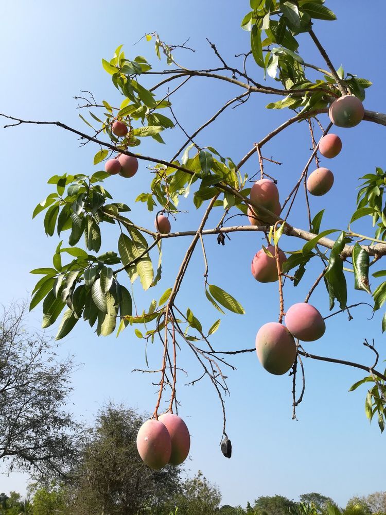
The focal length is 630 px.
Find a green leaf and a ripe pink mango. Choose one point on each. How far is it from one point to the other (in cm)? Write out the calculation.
Green leaf: pixel (336, 274), depth ≈ 143.6 cm
Ripe pink mango: pixel (154, 444), depth ≈ 131.4 cm
Difference in the image plane ≈ 53.6 cm
Depth difference = 143.6 − 131.4 = 12.2 cm
Distance = √(difference in the image plane² + depth difference²) = √(53.6² + 12.2²) = 55.0 cm
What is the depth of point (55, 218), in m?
2.142
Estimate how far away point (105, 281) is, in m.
1.781
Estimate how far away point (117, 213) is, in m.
2.122
